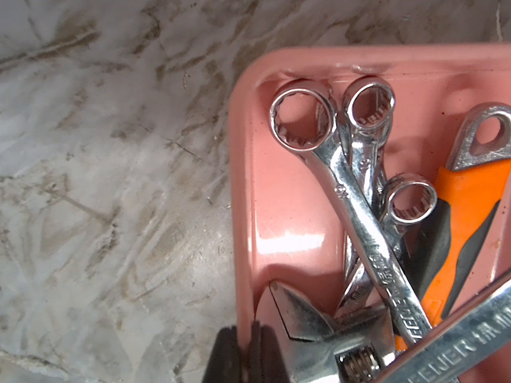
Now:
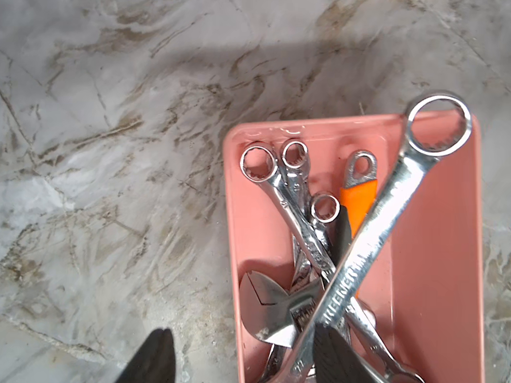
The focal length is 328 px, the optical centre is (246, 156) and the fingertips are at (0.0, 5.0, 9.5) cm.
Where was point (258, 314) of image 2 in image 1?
[284, 350]
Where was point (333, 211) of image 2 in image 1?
[424, 206]
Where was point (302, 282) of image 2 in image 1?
[353, 304]
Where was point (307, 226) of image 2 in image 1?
[374, 228]
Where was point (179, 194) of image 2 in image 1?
[166, 160]
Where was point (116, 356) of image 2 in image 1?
[84, 371]
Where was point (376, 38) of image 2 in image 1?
out of view
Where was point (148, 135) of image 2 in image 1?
[110, 58]
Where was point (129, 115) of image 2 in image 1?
[74, 20]
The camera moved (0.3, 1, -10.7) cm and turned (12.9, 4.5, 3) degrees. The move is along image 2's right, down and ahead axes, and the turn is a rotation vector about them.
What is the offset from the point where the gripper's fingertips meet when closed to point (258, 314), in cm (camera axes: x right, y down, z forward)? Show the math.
Same point in image 1: (284, 350)
Lens distortion: small
With the camera's turn undone = (284, 350) rotated by (-12.9, -4.5, -3) degrees = (277, 463)
Parallax in y = 463 - 314 = 149 px
Pixels from centre = 463 - 156 = 307 px
Depth = (focal length × move down - pixels from centre × move ahead) / parallax = (328 × 1 - 307 × (-10.7)) / 149 = (328 - (-3284.9)) / 149 = 3612.9 / 149 = 24.2 cm
Right of the camera ≈ 0.9 cm
Down from the camera ≈ 10.9 cm
Offset = (right, down, depth) - fingertips = (0.9, 10.9, 24.2) - (0.0, 5.0, 9.5) = (0.9, 5.9, 14.7) cm
Would the fingertips close on that exact spot? no
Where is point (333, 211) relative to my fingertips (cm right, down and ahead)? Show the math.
Same point in image 1: (424, 206)
Lens distortion: small
With the camera's turn undone = (424, 206) rotated by (-12.9, -4.5, -3) degrees = (405, 273)
Parallax in x = 405 - 333 = 72 px
Pixels from centre = 405 - 246 = 159 px
Depth = (focal length × move right - pixels from centre × move ahead) / parallax = (328 × 0.3 - 159 × (-10.7)) / 72 = (98.4 - (-1701.3)) / 72 = 1799.7 / 72 = 25.0 cm
Right of the camera ≈ 6.7 cm
Down from the camera ≈ 3.9 cm
Offset = (right, down, depth) - fingertips = (6.7, 3.9, 25.0) - (0.0, 5.0, 9.5) = (6.7, -1.1, 15.5) cm
Would the fingertips close on that exact spot? no
